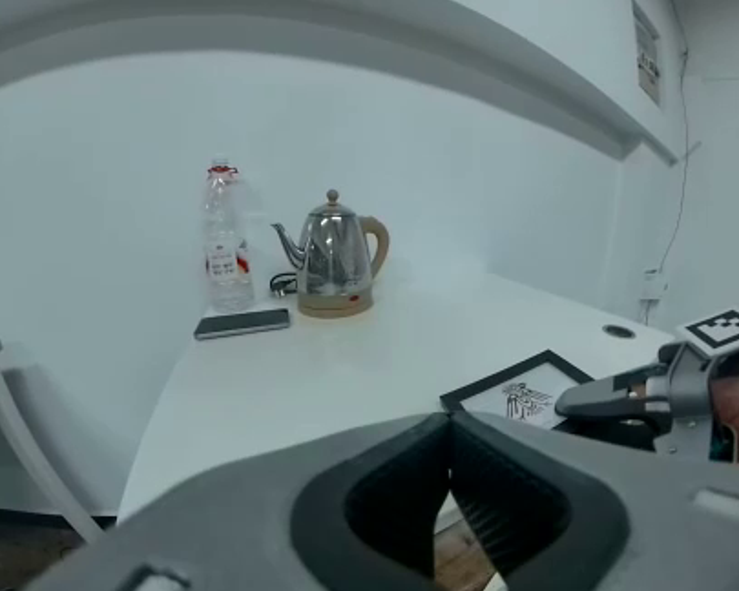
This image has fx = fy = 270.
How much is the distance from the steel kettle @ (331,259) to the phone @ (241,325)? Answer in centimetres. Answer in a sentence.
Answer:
The direct distance between the steel kettle @ (331,259) and the phone @ (241,325) works out to 20.1 centimetres.
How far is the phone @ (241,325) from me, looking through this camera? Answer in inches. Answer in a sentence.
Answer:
The phone @ (241,325) is at a depth of 19.6 inches.
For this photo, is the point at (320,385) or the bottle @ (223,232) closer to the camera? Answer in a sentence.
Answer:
Weighing the point at (320,385) against the bottle @ (223,232) for camera distance, the nearer is the point at (320,385).
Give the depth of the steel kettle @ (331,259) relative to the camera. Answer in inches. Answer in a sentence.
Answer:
The depth of the steel kettle @ (331,259) is 21.3 inches.
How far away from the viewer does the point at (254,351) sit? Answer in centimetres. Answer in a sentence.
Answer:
The point at (254,351) lies at roughly 42.8 centimetres from the camera.
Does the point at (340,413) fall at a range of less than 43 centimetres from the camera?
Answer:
yep
